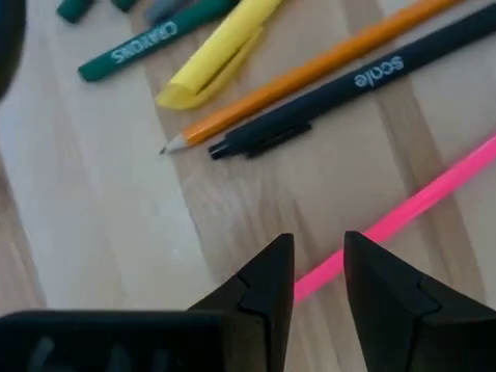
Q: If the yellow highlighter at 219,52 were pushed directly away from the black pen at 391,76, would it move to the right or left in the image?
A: left
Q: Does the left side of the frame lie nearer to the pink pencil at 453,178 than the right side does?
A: no
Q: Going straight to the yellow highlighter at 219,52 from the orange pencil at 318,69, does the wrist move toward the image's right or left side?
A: left
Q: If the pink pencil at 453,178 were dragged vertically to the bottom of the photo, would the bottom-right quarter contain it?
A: yes
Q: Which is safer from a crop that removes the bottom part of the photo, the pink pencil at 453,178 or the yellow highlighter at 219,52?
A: the yellow highlighter
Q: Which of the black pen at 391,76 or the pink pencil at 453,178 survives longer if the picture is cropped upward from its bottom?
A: the black pen
